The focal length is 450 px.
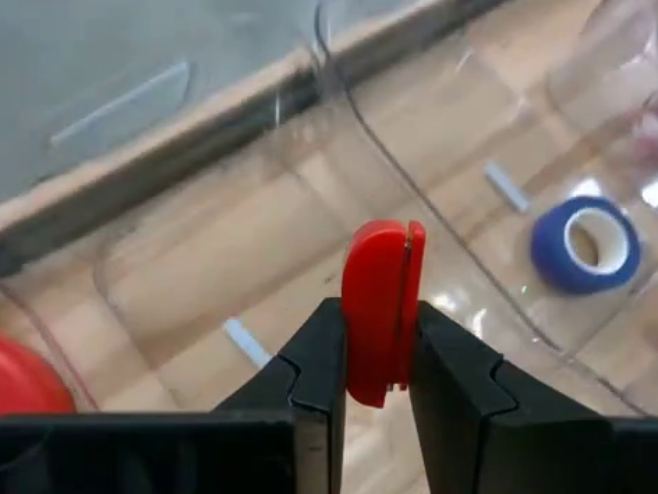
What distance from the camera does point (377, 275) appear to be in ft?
0.30

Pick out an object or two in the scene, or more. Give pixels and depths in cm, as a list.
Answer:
- small red staple remover (382, 310): 9.2 cm
- blue tape roll (587, 246): 29.6 cm

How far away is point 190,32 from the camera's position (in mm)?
348

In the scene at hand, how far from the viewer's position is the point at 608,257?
0.29m

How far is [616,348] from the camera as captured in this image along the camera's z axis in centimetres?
29.7

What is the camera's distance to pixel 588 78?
0.35m

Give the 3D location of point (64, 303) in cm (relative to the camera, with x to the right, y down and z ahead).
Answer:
(-15.9, 3.4, 27.2)

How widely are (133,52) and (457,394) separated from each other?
0.36 m

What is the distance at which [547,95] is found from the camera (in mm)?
345

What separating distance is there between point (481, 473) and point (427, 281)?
0.24 m

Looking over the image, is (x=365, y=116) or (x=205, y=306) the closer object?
(x=205, y=306)

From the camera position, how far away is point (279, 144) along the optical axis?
0.31 metres

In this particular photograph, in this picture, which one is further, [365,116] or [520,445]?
[365,116]

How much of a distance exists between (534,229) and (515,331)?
72mm

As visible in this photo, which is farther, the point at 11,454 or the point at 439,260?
the point at 439,260

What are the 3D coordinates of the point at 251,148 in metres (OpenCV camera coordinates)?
(-0.053, -0.067, 0.309)

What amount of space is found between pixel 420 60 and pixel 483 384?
1.055 feet

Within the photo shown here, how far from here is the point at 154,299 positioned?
0.28m
